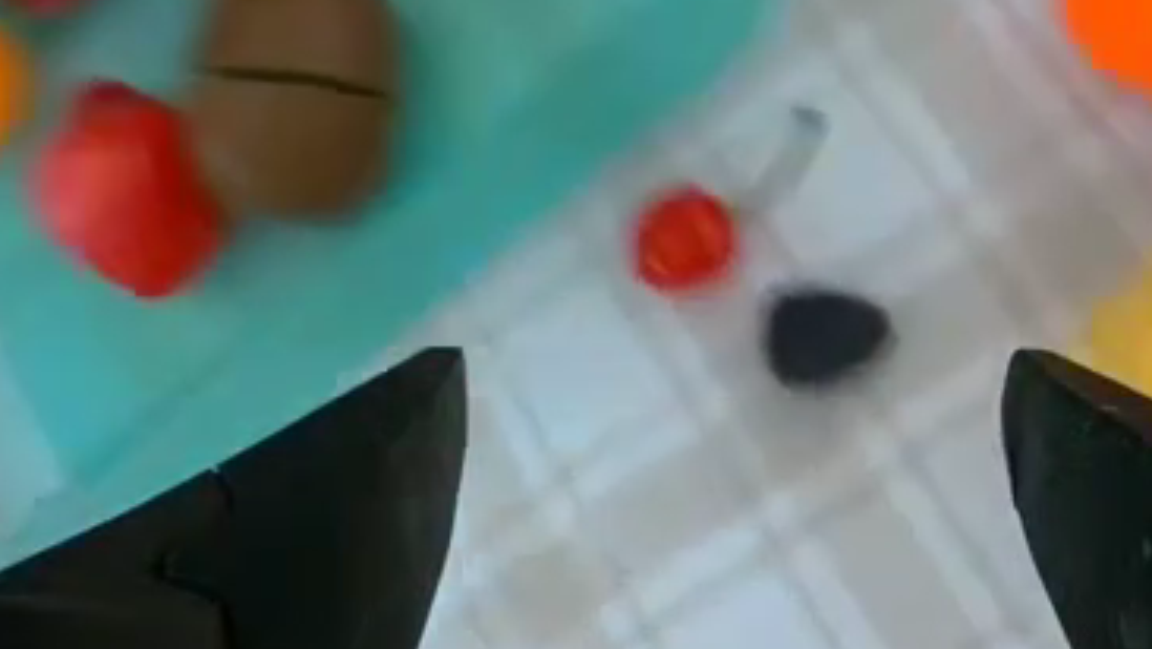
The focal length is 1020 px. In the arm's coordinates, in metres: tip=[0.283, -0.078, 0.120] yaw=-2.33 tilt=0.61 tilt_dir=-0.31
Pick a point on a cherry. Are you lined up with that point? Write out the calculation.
Cherry: pixel (687, 234)
Going straight down, the gripper lands at: (860, 408)
Offset right in the image ≈ -0.034 m
Offset up in the image ≈ 0.038 m
Image right, in the arm's axes = (cos(yaw), sin(yaw)) = (cos(-2.33), sin(-2.33)) = (-0.688, -0.725)
Image up, in the arm's axes = (-sin(yaw), cos(yaw)) = (0.725, -0.688)
Move = offset right · image right + offset up · image up = -0.034 · (-0.688, -0.725) + 0.038 · (0.725, -0.688) = (0.051, -0.001) m
Target = tip + move = (0.283, -0.078) + (0.051, -0.001) = (0.334, -0.079) m
Length of the move = √(0.051² + (-0.001)²) = 0.051 m
Lined up (within 0.02 m)? 0.051 ≥ 0.02, so no
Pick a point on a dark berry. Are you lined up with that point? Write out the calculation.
Dark berry: pixel (829, 335)
Going straight down, the gripper lands at: (860, 408)
Offset right in the image ≈ -0.005 m
Offset up in the image ≈ 0.015 m
Image right, in the arm's axes = (cos(yaw), sin(yaw)) = (cos(-2.33), sin(-2.33)) = (-0.688, -0.725)
Image up, in the arm's axes = (-sin(yaw), cos(yaw)) = (0.725, -0.688)
Move = offset right · image right + offset up · image up = -0.005 · (-0.688, -0.725) + 0.015 · (0.725, -0.688) = (0.014, -0.007) m
Target = tip + move = (0.283, -0.078) + (0.014, -0.007) = (0.297, -0.085) m
Length of the move = √(0.014² + (-0.007)²) = 0.016 m
Lined up (within 0.02 m)? 0.016 < 0.02, so yes
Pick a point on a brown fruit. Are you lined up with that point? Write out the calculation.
Brown fruit: pixel (297, 80)
Going straight down, the gripper lands at: (860, 408)
Offset right in the image ≈ -0.116 m
Offset up in the image ≈ 0.072 m
Image right, in the arm's axes = (cos(yaw), sin(yaw)) = (cos(-2.33), sin(-2.33)) = (-0.688, -0.725)
Image up, in the arm's axes = (-sin(yaw), cos(yaw)) = (0.725, -0.688)
Move = offset right · image right + offset up · image up = -0.116 · (-0.688, -0.725) + 0.072 · (0.725, -0.688) = (0.132, 0.035) m
Target = tip + move = (0.283, -0.078) + (0.132, 0.035) = (0.415, -0.043) m
Length of the move = √(0.132² + 0.035²) = 0.137 m
Lined up (within 0.02 m)? 0.137 ≥ 0.02, so no
